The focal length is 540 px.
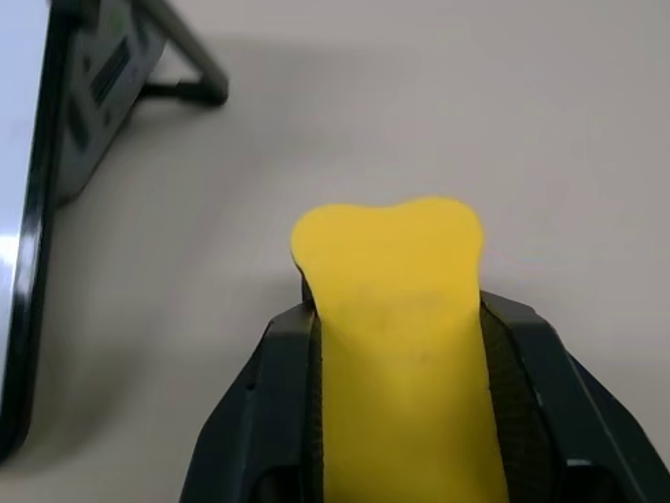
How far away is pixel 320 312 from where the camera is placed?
91mm

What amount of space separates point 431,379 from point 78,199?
147 millimetres

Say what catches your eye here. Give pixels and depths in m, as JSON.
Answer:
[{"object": "small bright yellow eraser block", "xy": [401, 351], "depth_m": 0.087}]

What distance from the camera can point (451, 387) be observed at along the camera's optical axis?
83 mm

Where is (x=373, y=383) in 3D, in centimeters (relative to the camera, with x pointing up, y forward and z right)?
(-2.1, 8.5, 0.6)

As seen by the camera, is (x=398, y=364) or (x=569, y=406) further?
(x=398, y=364)

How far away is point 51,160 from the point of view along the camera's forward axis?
0.128 m

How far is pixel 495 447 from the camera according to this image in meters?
0.079

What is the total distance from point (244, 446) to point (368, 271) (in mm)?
42

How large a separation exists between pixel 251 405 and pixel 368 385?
0.077ft

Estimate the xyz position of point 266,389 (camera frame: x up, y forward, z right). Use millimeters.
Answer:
(-18, 68, -9)

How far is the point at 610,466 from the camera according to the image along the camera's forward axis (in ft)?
0.192

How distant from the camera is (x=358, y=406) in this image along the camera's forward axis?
83mm

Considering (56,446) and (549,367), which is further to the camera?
(56,446)

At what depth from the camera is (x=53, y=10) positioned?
128 millimetres

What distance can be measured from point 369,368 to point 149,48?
0.190 metres

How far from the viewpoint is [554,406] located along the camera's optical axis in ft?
0.207

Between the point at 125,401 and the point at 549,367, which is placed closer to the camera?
the point at 549,367
